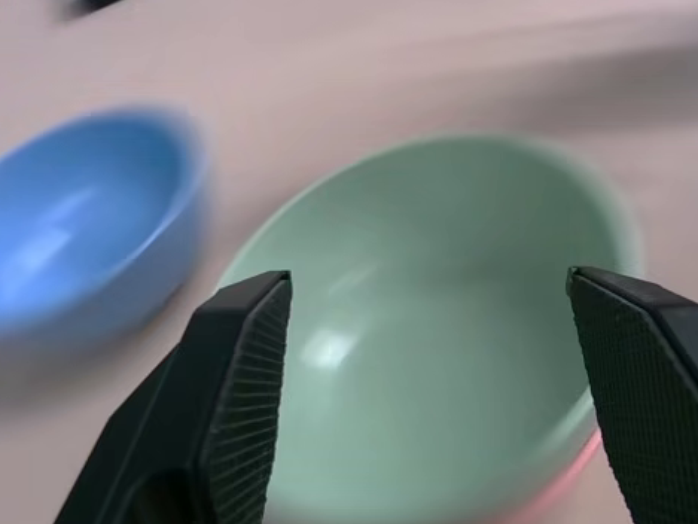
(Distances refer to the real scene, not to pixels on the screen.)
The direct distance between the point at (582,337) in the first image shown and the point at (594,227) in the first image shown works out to eleven centimetres.
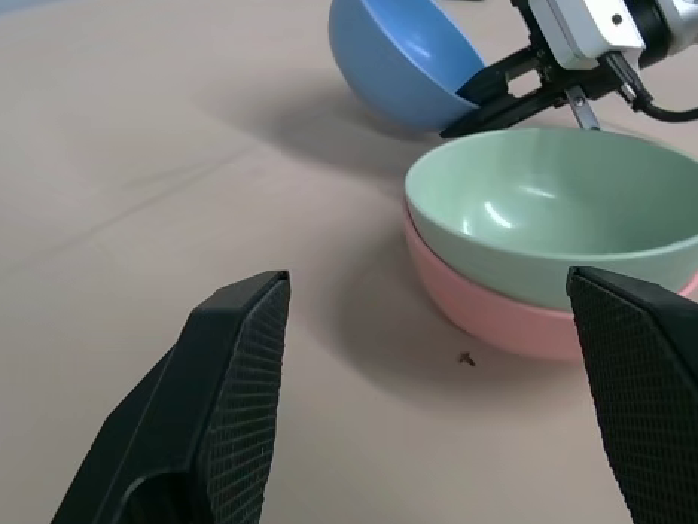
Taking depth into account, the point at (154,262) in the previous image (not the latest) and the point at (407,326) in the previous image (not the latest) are twelve centimetres apart.
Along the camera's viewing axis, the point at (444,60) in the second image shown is forty-three centimetres out.
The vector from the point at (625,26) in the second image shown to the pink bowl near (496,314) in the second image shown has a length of twenty centimetres.
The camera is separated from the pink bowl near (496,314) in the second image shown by twenty-three centimetres.
